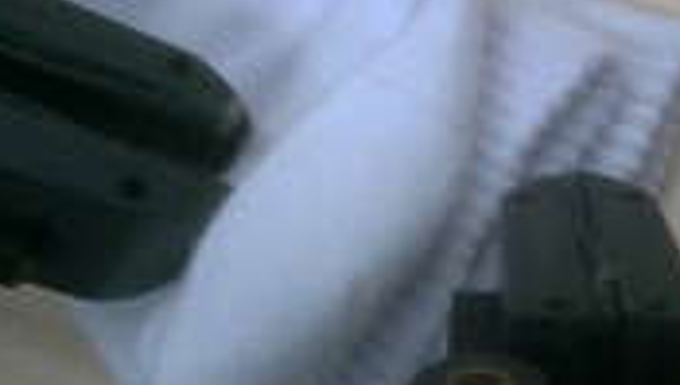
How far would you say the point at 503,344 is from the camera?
3.03 inches

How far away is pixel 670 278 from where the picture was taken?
0.074 metres

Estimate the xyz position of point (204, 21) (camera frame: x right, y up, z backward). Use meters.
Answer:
(-0.021, 0.027, -0.141)

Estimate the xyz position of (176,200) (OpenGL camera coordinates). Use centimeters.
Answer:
(-1.7, -0.1, -9.8)

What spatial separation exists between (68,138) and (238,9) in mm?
48

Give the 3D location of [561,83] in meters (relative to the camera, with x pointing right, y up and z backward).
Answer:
(0.026, 0.013, -0.098)

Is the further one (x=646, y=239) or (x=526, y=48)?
(x=526, y=48)

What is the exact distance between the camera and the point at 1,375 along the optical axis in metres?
0.170

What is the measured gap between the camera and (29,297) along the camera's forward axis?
170 mm

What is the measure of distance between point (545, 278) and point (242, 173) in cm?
5.0

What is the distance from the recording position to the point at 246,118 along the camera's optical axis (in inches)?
4.64

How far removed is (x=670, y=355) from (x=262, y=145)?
65 millimetres

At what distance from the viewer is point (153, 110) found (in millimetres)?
105

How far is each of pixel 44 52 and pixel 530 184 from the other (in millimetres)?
57

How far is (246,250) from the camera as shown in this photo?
10.1cm

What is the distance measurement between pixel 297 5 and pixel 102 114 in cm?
3.9

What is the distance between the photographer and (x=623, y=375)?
0.229 feet

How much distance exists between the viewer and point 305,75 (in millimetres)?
123

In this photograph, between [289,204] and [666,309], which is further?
[289,204]

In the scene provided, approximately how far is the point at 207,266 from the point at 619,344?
1.99 inches

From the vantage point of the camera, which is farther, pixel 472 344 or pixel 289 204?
pixel 289 204
